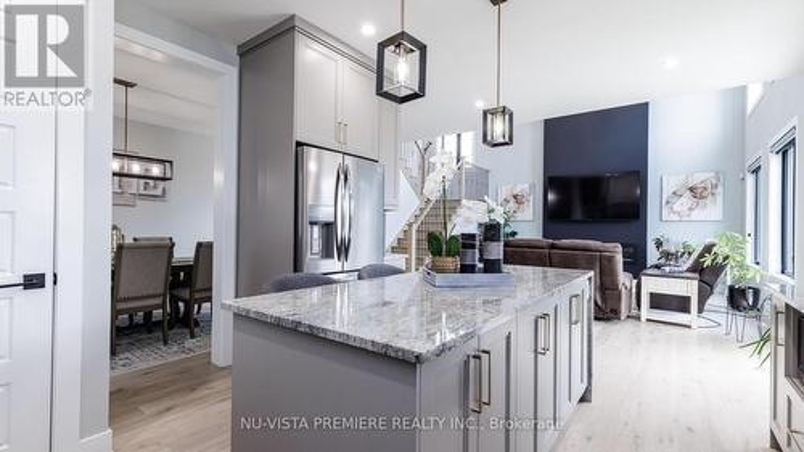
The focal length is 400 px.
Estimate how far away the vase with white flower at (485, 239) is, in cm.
195.1
